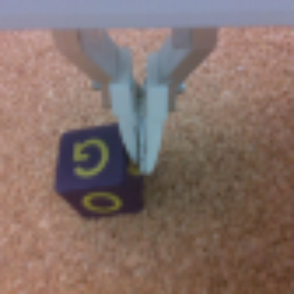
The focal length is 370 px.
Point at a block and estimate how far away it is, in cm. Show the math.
Location: (96, 173)
Edge pixels: (99, 127), (99, 215)
Size in pixels = 215 - 127 = 88 px
Actual size ≈ 4.4 cm
Depth = focal length × actual size / size in pixels = 370 × 4.4 / 88 = 18.5 cm
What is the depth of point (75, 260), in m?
0.19
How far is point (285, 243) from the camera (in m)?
0.17
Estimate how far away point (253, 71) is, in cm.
22.6
